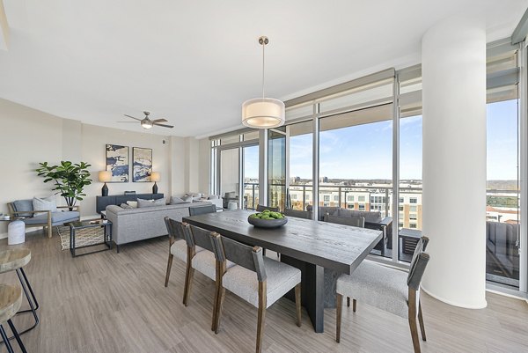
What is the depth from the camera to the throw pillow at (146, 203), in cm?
400.0
